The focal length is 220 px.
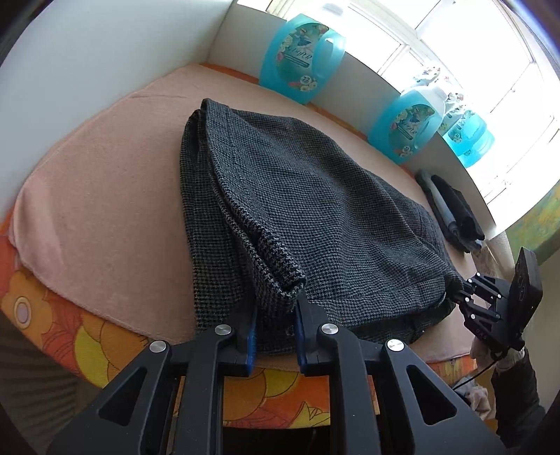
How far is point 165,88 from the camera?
25.3 cm

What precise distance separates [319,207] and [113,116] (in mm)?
268

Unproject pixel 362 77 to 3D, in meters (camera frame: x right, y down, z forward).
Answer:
(0.225, -0.401, 0.419)

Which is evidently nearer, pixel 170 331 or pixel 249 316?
pixel 249 316

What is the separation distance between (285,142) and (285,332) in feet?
0.692

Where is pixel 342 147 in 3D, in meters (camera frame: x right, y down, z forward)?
(0.132, -0.169, 0.391)

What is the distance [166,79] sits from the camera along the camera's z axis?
271mm

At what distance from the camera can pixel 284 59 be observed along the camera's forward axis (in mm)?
361

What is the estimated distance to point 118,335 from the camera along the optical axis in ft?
0.315

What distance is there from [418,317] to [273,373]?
0.583ft

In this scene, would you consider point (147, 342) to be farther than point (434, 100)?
No

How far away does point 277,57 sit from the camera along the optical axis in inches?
14.18

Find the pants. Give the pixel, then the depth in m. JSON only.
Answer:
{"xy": [315, 210], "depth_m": 0.195}

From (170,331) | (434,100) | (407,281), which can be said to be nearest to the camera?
(170,331)

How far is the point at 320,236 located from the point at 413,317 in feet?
0.486

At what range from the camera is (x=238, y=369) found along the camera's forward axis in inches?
2.53

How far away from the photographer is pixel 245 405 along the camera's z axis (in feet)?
0.347

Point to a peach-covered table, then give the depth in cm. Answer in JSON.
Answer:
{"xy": [105, 196], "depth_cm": 13.4}

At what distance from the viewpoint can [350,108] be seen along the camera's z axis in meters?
0.493
